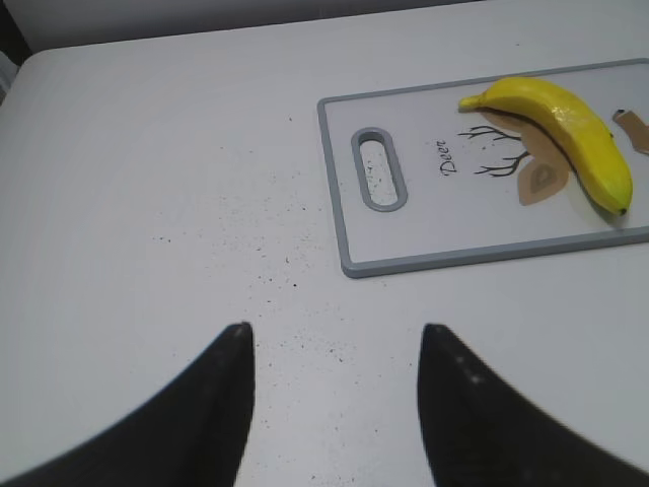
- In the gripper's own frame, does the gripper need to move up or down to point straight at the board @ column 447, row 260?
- down
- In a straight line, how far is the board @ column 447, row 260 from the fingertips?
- ~284 millimeters
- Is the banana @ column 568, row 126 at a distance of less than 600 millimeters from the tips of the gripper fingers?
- yes
